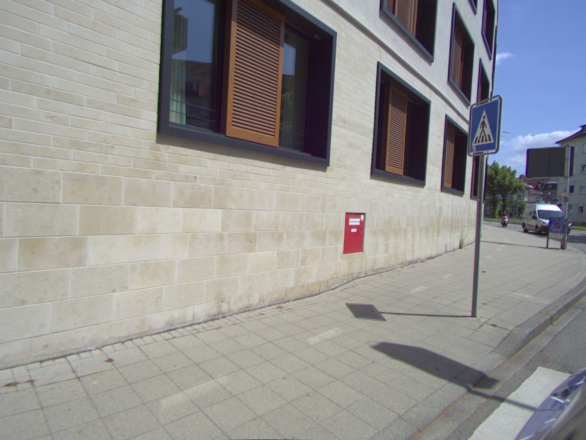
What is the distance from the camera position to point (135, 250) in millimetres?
3534

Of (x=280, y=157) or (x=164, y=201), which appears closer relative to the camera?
(x=164, y=201)

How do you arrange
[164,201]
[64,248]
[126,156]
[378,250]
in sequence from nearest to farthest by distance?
[64,248], [126,156], [164,201], [378,250]

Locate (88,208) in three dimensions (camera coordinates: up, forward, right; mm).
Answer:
(101, 3162, -1842)

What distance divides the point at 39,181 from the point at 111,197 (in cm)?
61

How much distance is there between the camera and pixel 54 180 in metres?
2.93

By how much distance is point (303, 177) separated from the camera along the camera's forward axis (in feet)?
17.9

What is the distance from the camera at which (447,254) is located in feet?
35.4

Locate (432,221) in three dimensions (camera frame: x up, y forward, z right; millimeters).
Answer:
(-34, 9958, 3686)

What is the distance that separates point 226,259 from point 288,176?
1.52 metres

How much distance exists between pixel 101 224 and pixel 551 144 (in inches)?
715

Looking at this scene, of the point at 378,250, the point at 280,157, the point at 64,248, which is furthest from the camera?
the point at 378,250

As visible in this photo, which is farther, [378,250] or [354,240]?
[378,250]

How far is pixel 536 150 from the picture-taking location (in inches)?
644

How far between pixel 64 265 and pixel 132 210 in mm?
763

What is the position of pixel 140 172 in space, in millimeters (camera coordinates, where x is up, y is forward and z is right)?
(454, 3501, -1515)

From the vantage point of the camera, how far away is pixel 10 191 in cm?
269

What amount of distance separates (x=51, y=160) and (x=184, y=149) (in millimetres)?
1293

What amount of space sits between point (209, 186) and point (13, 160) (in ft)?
6.24

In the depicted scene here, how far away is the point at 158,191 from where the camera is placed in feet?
12.1

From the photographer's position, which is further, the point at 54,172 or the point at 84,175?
the point at 84,175

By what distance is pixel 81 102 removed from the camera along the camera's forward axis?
303 centimetres

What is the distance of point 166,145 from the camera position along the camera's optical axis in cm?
369
